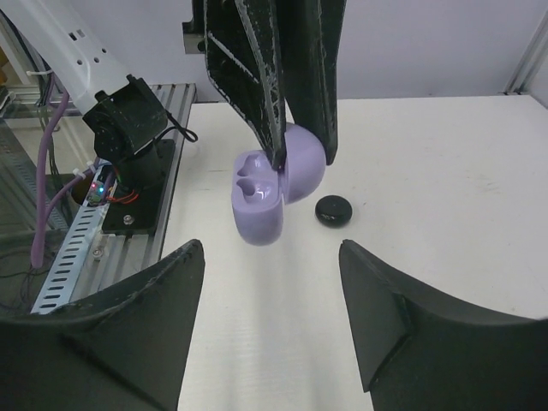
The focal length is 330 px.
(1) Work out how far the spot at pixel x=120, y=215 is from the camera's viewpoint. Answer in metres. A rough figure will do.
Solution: Approximately 0.45 metres
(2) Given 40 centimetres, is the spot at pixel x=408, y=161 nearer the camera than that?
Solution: Nope
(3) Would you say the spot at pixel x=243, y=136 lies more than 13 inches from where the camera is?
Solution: Yep
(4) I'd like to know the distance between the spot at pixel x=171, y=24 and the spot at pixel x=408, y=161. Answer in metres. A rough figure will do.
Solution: Approximately 0.50 metres
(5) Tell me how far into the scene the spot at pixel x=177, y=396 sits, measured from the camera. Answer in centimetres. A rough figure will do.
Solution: Approximately 11 centimetres
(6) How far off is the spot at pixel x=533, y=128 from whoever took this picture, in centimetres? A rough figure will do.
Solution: Approximately 60 centimetres
